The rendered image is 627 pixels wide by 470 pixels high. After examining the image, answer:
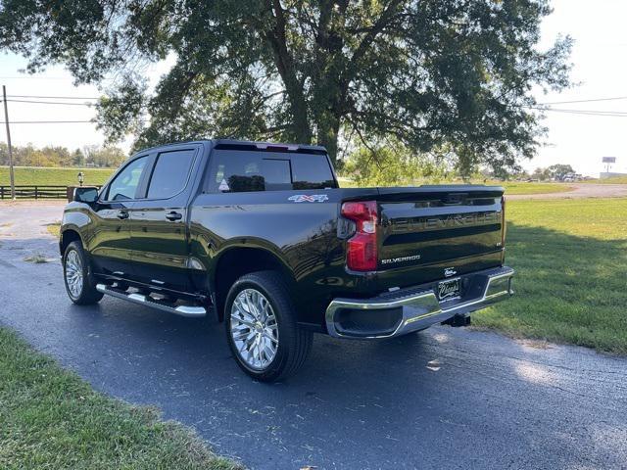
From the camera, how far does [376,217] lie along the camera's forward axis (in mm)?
3443

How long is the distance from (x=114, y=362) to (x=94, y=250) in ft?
6.89

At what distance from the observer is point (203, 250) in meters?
4.58

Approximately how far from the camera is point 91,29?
1418cm

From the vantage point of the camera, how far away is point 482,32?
13.7 meters

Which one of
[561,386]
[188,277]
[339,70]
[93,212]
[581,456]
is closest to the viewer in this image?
[581,456]

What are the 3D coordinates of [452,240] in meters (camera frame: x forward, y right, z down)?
(4.09, 1.11, 0.04)

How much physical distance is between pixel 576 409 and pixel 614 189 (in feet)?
209

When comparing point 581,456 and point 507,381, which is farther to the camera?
point 507,381

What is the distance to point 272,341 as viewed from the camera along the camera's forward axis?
13.4ft

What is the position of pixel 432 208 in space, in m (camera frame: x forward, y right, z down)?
(3.88, 0.91, -0.21)

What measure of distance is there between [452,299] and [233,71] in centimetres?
999

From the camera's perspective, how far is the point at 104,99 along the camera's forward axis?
16172 millimetres

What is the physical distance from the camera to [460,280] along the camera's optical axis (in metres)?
4.23

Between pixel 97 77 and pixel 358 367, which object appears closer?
pixel 358 367

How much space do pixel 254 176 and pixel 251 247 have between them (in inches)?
43.7

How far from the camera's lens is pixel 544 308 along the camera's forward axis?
6.21 metres

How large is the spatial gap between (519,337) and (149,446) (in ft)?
12.8

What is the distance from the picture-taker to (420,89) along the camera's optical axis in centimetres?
1400

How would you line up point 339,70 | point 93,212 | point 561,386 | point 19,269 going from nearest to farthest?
point 561,386
point 93,212
point 19,269
point 339,70

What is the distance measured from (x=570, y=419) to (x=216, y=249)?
3.00 metres

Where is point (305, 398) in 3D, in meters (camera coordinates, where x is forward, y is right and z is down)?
(3.90, -0.06, 1.25)

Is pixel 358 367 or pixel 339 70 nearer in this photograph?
pixel 358 367
